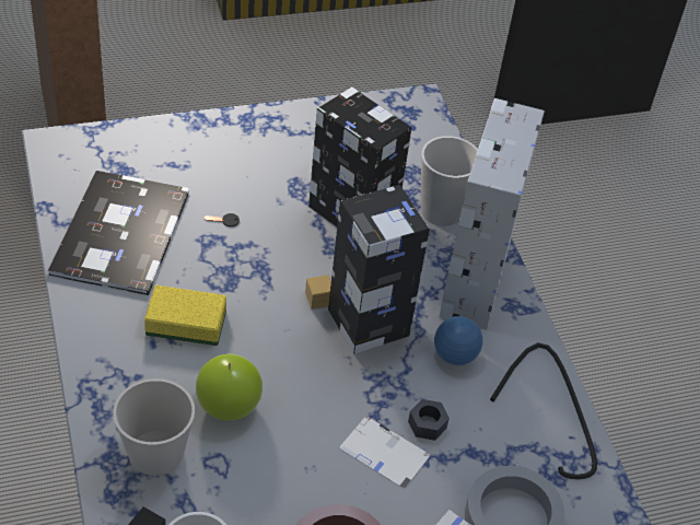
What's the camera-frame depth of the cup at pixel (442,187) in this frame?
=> Approx. 1.56 m
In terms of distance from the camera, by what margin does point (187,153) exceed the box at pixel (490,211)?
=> Approx. 0.30 m
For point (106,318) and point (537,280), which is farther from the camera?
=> Point (537,280)
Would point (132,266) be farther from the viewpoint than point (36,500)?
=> No
